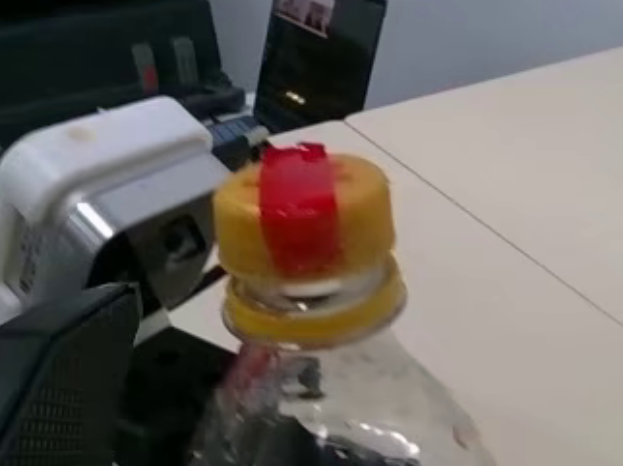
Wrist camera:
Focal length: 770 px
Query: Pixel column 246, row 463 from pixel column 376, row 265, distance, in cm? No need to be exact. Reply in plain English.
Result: Straight-line distance, pixel column 246, row 463 to pixel column 376, row 265: 4 cm.
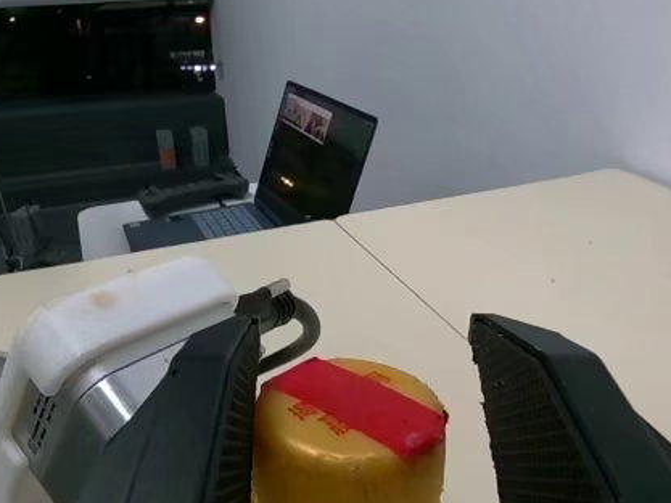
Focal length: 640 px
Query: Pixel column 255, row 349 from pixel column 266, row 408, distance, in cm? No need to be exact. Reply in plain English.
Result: Straight-line distance, pixel column 255, row 349 to pixel column 266, row 408: 1 cm.
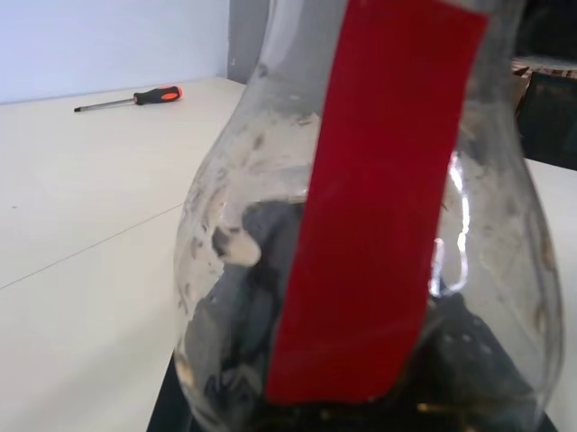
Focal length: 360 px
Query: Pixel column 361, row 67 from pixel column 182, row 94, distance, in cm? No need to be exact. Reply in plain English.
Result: Straight-line distance, pixel column 361, row 67 to pixel column 182, row 94: 68 cm.
